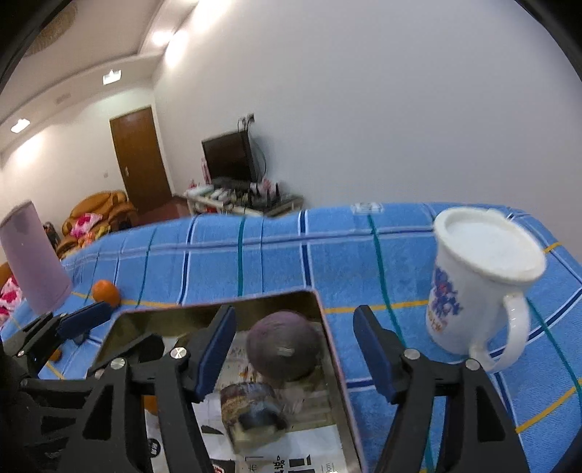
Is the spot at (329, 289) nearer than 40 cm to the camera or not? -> Yes.
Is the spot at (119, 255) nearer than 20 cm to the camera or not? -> No.
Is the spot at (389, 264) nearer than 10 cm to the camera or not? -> No.
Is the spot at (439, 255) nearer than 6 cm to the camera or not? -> No.
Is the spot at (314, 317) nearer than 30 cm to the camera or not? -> Yes.
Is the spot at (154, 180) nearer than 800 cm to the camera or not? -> Yes.
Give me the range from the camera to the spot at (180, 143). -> Approx. 281.8 cm.
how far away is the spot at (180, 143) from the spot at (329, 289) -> Approx. 355.4 cm.
